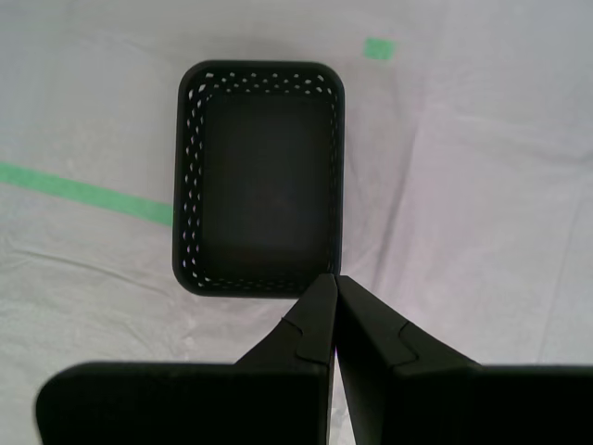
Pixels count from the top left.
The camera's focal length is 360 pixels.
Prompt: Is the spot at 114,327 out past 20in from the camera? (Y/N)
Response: N

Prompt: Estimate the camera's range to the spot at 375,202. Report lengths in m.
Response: 0.344m

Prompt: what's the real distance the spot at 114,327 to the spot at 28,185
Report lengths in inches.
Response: 6.4in

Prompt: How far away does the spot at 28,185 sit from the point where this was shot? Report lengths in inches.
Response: 13.7in

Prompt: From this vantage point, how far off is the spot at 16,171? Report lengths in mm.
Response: 348mm

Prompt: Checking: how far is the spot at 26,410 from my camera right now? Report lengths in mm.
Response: 344mm

